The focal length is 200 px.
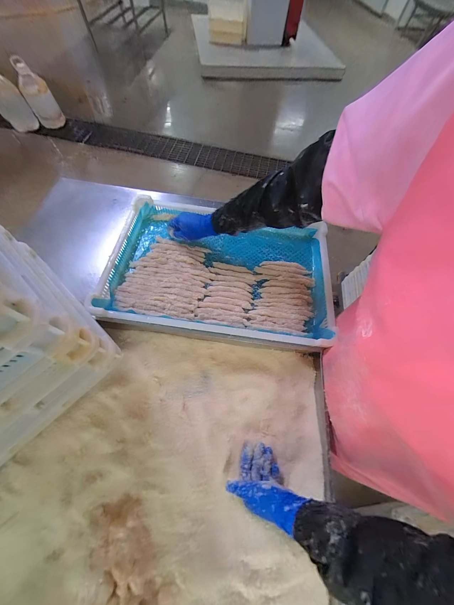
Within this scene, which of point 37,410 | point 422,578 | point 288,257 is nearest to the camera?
point 422,578

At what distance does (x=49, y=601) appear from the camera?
0.328 metres

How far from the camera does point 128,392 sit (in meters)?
0.468

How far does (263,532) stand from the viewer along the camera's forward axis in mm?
375

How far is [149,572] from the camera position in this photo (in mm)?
343

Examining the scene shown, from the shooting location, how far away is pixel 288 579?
349mm

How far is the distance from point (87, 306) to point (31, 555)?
1.456 ft

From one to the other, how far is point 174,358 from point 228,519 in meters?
0.330

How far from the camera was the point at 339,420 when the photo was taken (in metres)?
0.354

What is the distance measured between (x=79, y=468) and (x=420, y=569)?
20.95 inches

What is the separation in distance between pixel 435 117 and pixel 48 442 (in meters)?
0.712

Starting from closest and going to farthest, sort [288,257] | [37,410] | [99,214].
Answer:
[37,410] → [288,257] → [99,214]

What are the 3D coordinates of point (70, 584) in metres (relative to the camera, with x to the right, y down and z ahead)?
(-0.262, 0.473, 0.337)

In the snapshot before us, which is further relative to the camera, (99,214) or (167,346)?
(99,214)

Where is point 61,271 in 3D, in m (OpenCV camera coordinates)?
(-0.552, -0.105, 0.670)

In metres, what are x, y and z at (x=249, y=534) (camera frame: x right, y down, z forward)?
(0.042, 0.434, 0.377)

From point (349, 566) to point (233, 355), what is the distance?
14.36 inches

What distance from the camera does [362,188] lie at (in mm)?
246

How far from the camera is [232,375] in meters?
0.514

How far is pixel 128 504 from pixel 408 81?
2.329ft

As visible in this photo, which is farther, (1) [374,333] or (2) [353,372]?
(2) [353,372]

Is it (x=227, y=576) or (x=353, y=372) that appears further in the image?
(x=227, y=576)

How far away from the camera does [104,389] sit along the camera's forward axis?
1.490 ft
